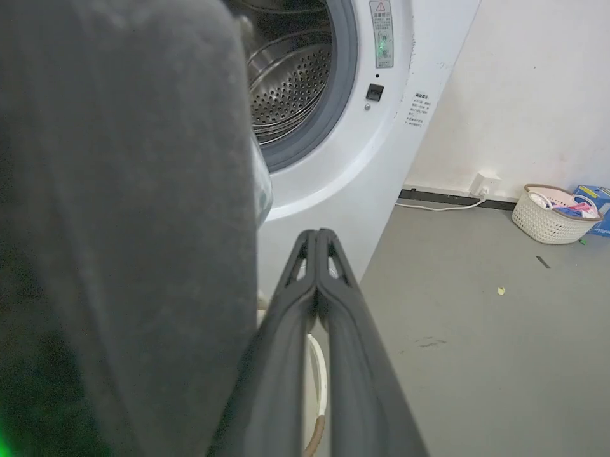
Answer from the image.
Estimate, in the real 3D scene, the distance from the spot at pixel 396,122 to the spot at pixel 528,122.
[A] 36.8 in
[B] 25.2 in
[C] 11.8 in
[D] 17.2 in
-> A
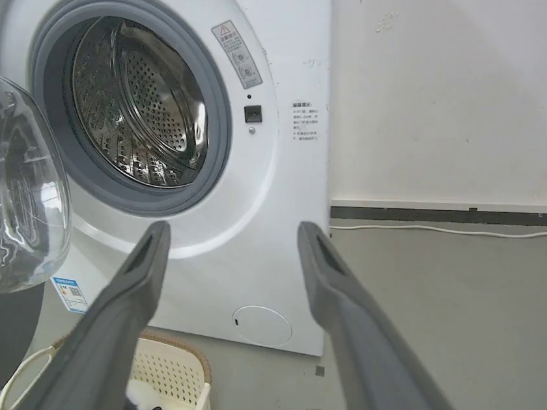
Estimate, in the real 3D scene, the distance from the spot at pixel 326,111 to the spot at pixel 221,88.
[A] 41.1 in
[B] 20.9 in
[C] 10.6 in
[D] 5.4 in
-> D
